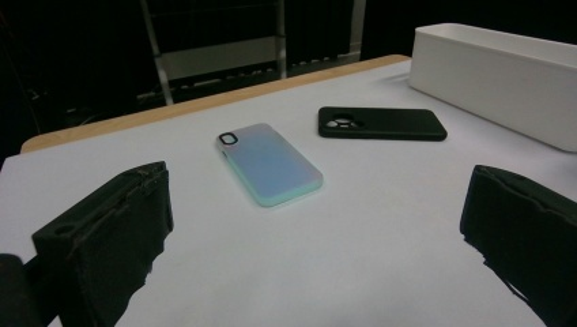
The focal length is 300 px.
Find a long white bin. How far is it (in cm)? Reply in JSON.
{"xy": [498, 76], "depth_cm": 38.1}
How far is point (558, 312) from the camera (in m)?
0.064
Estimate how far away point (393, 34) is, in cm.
139.2
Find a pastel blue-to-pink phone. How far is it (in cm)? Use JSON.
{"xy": [270, 162], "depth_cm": 32.5}
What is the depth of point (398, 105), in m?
0.462
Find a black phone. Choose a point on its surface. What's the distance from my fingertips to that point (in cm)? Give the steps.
Where the fingertips would meet: pixel (313, 183), depth: about 11.4 cm
Black phone: pixel (380, 123), depth: about 39.4 cm
Ahead = object depth - fingertip depth = 39.4 - 11.4 = 28.0 cm
Right of the fingertips: about 11.3 cm
Down from the fingertips: about -6.2 cm
Straight-line distance = sqrt(ahead^2 + right^2 + down^2) = sqrt(28.0^2 + 11.3^2 + (-6.2)^2) = 30.8 cm
